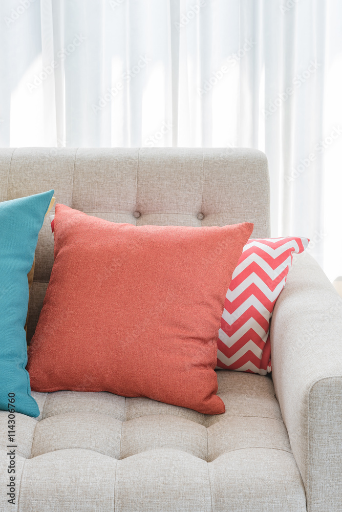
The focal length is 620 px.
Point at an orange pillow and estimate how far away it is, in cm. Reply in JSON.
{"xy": [135, 310], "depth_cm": 135.1}
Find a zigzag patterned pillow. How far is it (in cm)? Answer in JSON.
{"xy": [254, 303], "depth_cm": 146.7}
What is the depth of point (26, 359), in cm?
137.0
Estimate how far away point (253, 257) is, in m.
1.496
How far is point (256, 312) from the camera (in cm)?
146.5
